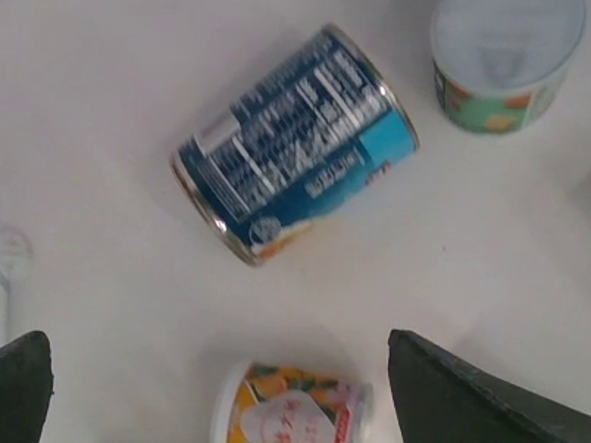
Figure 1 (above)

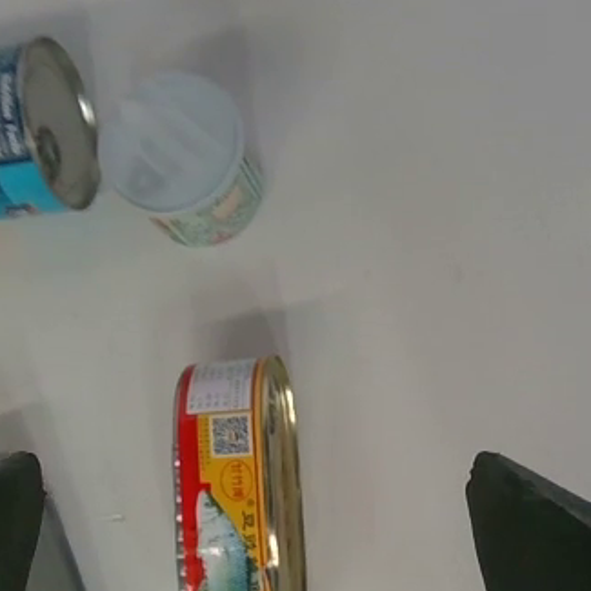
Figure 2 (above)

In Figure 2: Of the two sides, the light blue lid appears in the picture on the left.
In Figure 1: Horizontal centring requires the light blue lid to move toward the left.
